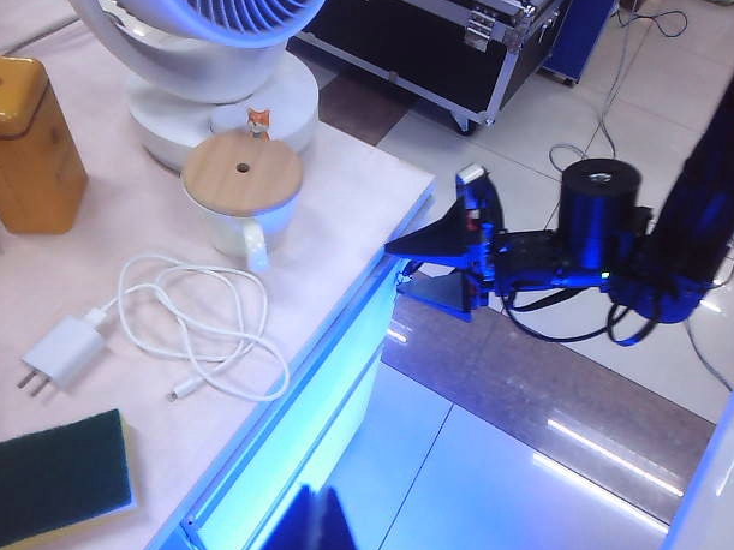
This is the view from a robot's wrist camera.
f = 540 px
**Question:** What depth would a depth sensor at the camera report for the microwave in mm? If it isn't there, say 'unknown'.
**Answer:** unknown

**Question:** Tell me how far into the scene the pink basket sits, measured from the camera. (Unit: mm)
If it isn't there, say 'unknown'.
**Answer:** unknown

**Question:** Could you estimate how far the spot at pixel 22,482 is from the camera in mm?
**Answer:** Approx. 360mm

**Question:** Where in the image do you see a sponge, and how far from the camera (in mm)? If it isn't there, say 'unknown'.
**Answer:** 49,480, 363mm

